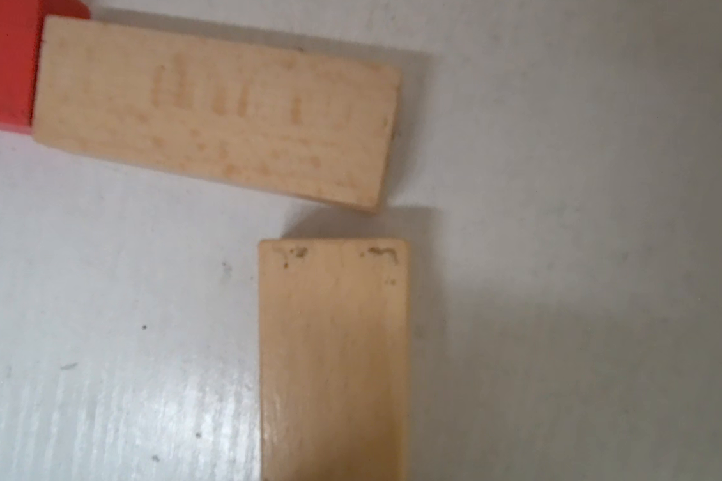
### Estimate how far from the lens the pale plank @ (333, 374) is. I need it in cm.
8.1

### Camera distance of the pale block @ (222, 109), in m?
0.085

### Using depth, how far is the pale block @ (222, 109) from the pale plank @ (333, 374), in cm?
5.3

